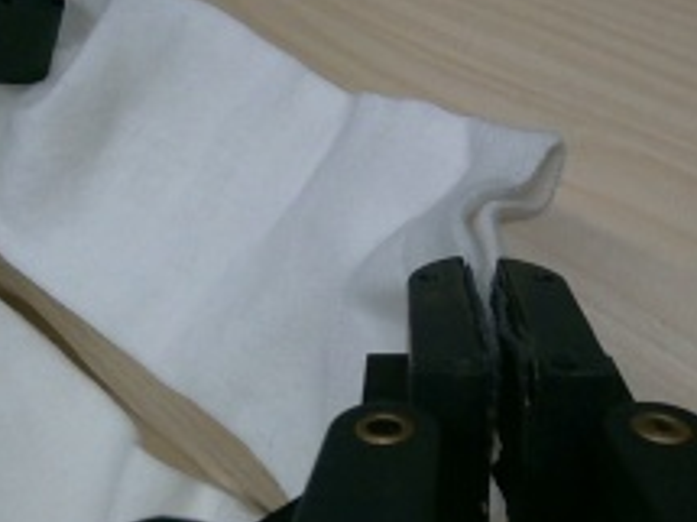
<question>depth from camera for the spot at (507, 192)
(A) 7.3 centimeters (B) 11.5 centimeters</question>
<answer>B</answer>
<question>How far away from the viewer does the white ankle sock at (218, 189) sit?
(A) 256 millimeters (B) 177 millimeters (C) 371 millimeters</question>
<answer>B</answer>
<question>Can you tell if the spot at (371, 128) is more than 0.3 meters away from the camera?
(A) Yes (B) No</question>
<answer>B</answer>
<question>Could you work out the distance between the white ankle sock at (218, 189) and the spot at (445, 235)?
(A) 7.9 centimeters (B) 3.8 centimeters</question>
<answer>A</answer>
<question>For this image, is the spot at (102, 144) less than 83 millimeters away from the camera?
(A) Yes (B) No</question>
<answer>B</answer>
